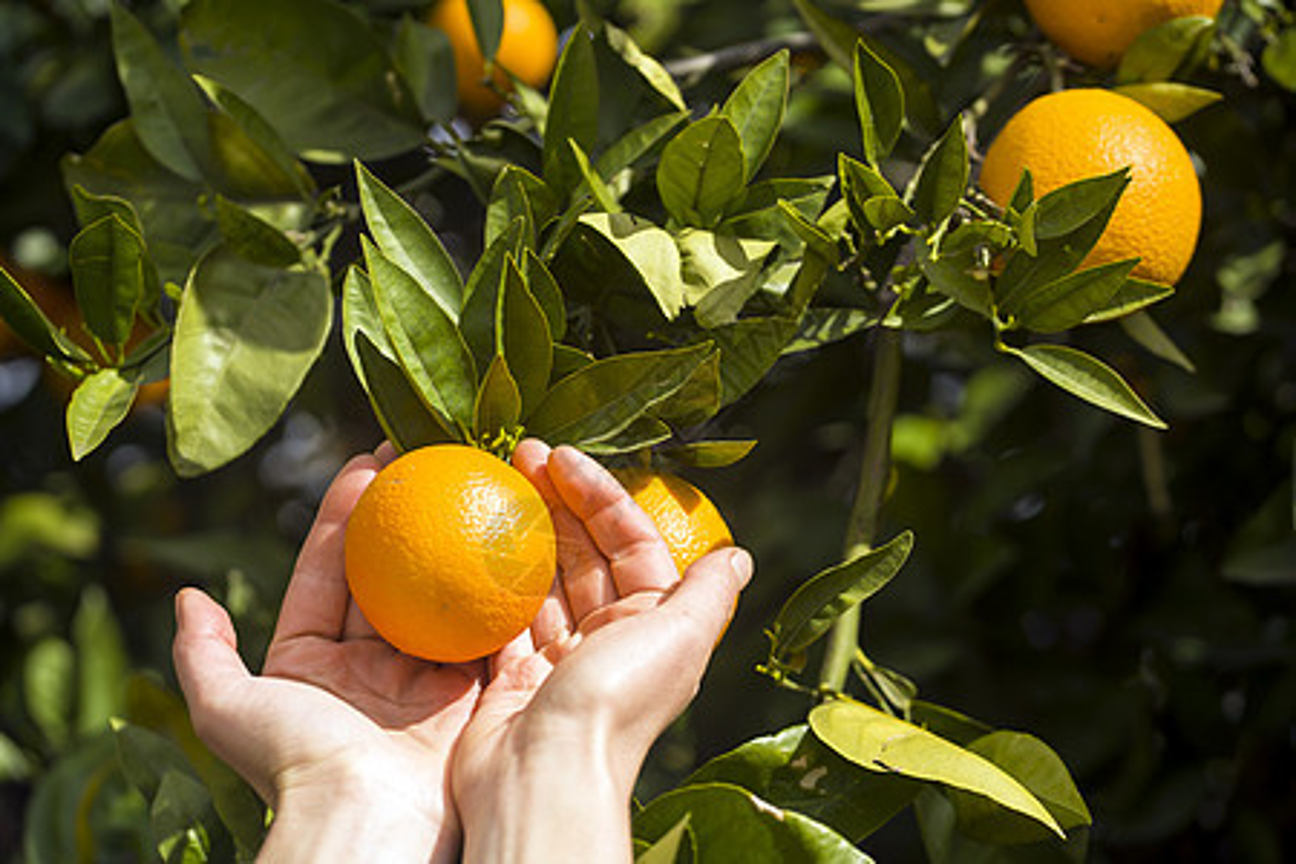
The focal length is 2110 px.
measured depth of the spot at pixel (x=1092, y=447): 100.9 cm.
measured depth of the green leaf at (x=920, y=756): 67.4 cm.
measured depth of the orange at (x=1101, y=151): 72.9 cm.
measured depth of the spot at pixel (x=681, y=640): 66.7 cm.
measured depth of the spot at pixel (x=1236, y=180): 93.1 cm.
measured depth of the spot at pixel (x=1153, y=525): 99.2 cm.
